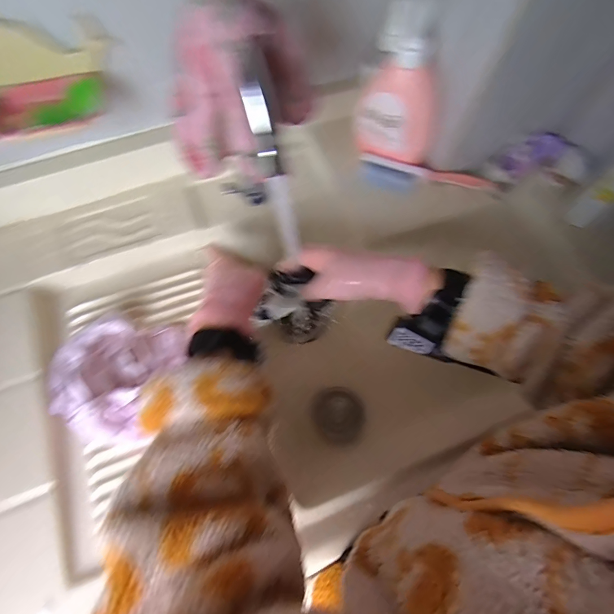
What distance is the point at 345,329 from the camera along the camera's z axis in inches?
26.70

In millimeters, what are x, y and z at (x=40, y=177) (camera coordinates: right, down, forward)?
(-386, -187, 526)

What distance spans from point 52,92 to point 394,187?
1.453 feet

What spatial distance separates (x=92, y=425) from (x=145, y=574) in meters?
0.259

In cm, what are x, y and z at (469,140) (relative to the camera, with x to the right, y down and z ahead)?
(22.3, -22.8, 50.0)

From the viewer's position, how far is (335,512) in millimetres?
390

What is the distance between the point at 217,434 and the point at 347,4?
0.548 metres

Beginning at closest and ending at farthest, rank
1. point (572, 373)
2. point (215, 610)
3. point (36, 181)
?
point (215, 610)
point (572, 373)
point (36, 181)

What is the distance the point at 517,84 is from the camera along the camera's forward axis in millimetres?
482

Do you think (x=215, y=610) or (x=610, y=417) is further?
(x=610, y=417)

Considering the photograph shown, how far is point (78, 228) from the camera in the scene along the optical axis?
54.3 cm

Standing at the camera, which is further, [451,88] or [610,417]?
[451,88]

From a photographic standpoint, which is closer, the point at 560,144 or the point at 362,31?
the point at 362,31

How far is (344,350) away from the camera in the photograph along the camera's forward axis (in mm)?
667

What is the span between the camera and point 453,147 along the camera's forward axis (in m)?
0.503

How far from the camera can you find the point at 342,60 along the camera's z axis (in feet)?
1.732

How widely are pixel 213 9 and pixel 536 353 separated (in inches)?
14.48

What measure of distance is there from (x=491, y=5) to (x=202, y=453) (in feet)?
1.676

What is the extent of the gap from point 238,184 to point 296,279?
0.161 meters

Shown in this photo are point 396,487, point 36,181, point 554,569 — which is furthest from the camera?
point 36,181

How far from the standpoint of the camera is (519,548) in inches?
6.40

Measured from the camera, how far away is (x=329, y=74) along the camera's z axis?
553mm

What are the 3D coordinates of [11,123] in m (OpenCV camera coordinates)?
(-0.341, -0.212, 0.420)
